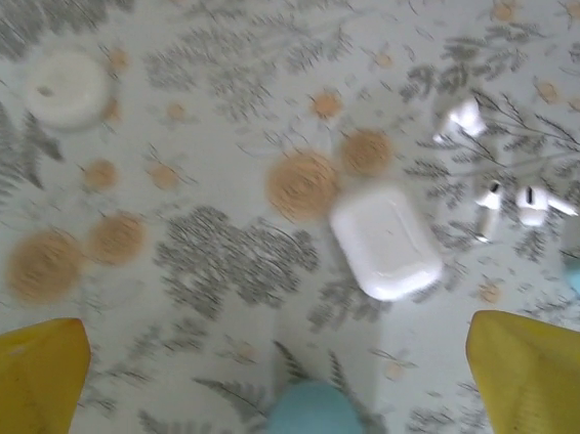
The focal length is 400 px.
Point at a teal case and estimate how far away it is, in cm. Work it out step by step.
Position in the image: (313, 411)
Edges: (273, 407), (355, 407)
Apparent size = 355 - 273 = 82 px
Real size ≈ 3.7 cm
Depth = focal length · real size / apparent size = 400 · 3.7 / 82 = 18.0 cm
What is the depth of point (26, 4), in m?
0.272
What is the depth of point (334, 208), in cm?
20.7
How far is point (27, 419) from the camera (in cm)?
7.6
